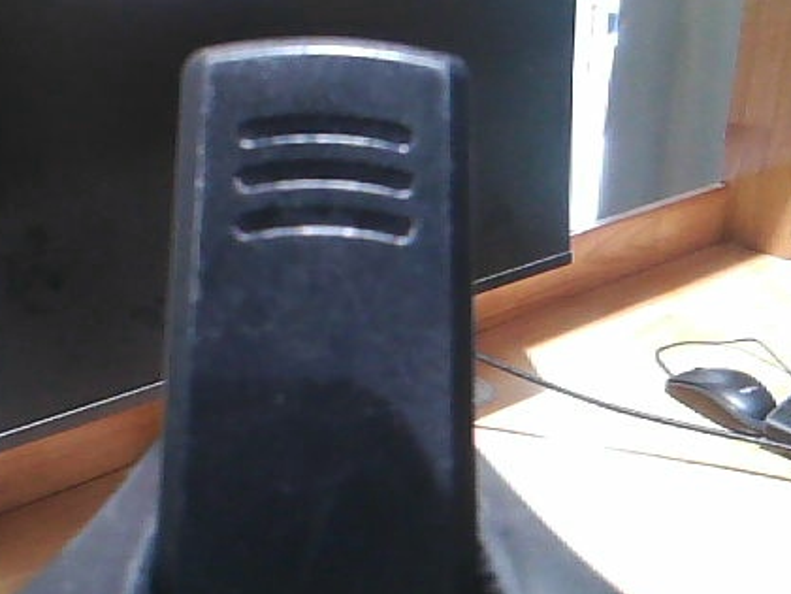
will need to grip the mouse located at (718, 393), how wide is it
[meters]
roughly 0.049 meters
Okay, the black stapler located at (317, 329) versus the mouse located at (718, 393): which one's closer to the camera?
the black stapler
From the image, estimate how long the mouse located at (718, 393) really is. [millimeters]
roughly 82 millimeters
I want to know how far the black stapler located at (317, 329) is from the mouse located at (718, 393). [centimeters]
roughly 85.8 centimeters
